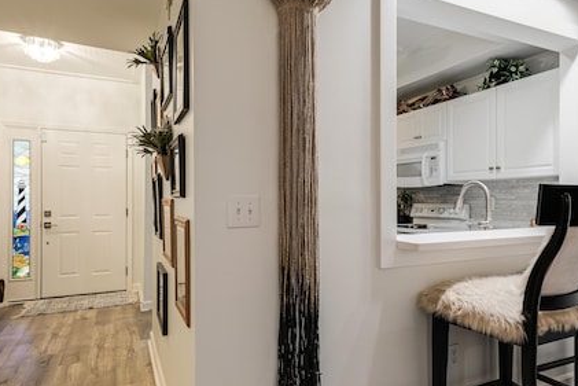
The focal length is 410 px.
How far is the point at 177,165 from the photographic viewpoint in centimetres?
178

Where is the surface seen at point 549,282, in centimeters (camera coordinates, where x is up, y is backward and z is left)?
(-34, -150, -99)

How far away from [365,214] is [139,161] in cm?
401

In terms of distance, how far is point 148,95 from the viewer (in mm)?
3899

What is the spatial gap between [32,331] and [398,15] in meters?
3.99

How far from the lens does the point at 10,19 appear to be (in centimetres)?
282

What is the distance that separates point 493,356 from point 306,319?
119cm

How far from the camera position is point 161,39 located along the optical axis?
2614 mm

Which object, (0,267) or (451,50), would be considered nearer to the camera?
(451,50)

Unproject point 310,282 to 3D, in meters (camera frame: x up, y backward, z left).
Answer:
(-0.34, -1.54, -0.09)

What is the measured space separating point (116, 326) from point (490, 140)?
3.75 metres

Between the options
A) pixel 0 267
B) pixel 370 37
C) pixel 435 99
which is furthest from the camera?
pixel 0 267

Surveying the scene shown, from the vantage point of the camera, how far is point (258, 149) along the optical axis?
5.10 feet

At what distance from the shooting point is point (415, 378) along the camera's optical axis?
1853 millimetres

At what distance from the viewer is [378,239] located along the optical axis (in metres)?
1.76

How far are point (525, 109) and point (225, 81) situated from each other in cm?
243

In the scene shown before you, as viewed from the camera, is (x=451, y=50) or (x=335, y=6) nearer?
(x=335, y=6)

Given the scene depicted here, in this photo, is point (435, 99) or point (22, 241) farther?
point (22, 241)

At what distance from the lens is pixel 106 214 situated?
528 cm

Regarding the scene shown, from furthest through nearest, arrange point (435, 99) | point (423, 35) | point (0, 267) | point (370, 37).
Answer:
1. point (0, 267)
2. point (435, 99)
3. point (423, 35)
4. point (370, 37)

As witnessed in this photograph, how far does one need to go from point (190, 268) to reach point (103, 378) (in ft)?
6.01

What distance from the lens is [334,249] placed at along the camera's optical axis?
5.51 feet

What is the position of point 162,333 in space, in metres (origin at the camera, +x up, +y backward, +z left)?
(-0.81, -2.41, 0.73)
